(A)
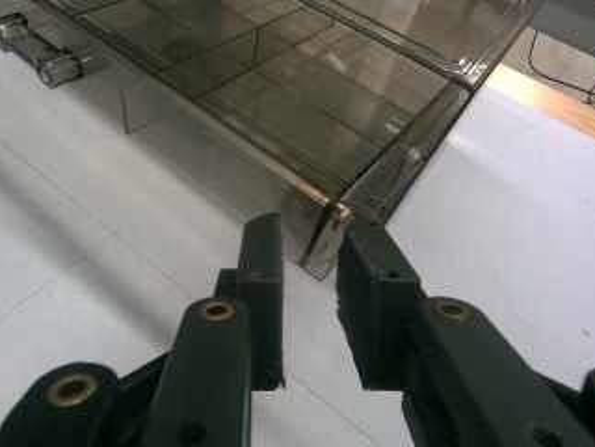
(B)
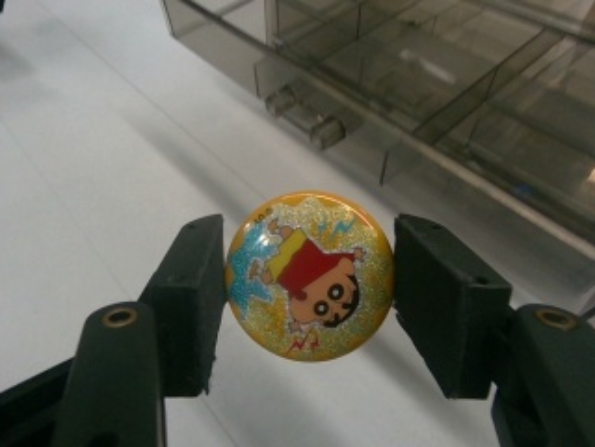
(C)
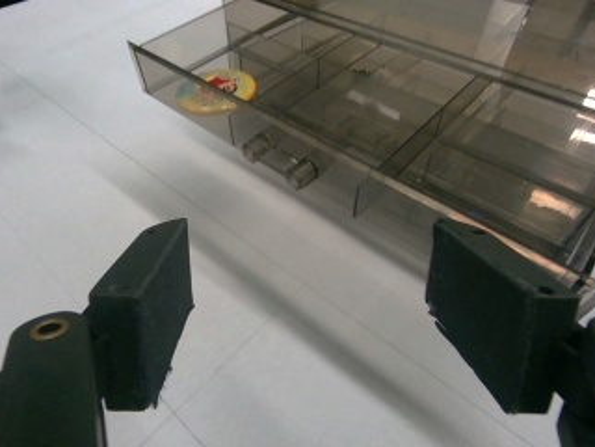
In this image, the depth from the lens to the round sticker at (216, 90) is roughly 18 centimetres.
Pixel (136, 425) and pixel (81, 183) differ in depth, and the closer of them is pixel (136, 425).
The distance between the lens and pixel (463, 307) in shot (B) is 7 centimetres.
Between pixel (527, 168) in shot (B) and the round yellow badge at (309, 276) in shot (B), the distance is 15 centimetres.
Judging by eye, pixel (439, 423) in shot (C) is 18 centimetres from the camera.
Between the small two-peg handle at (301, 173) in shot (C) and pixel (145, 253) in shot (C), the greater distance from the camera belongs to the small two-peg handle at (301, 173) in shot (C).
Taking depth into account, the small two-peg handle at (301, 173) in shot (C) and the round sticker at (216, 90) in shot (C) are 6 centimetres apart.
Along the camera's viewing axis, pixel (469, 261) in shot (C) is 9 centimetres out.
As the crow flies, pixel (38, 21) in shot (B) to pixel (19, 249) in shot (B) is 27 centimetres.
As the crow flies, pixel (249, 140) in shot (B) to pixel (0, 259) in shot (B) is 16 centimetres.
